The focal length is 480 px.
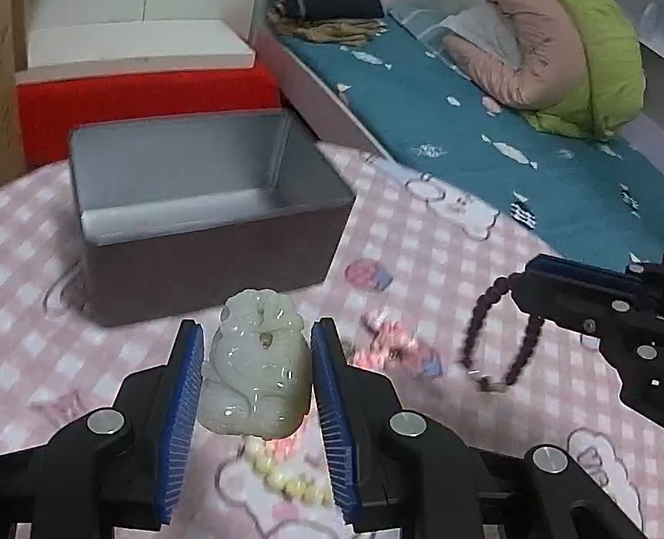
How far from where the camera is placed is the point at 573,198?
1.120 metres

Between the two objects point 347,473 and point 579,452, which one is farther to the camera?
point 579,452

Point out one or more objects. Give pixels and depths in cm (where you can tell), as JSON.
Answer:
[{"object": "grey metal box", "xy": [209, 211]}, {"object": "pale green jade carving", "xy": [257, 373], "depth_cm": 12.4}]

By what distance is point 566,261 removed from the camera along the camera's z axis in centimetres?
18.5

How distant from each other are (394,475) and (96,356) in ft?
0.646

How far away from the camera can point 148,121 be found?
25.7 centimetres

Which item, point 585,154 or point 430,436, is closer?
point 430,436

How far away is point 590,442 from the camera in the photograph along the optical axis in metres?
0.268

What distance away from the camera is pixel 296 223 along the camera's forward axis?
24.3 cm

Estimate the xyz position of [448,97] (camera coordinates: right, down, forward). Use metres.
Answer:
(0.354, -0.489, 1.308)

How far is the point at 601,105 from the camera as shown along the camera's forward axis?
1287 mm

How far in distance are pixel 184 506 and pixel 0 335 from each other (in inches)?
5.22

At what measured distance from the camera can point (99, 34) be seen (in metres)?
1.167

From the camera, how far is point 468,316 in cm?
31.7

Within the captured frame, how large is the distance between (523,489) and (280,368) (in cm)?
7.2

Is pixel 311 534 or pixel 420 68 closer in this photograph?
pixel 311 534

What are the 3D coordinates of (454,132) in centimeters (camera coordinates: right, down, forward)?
(32.1, -34.1, 116.4)

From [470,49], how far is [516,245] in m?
1.307
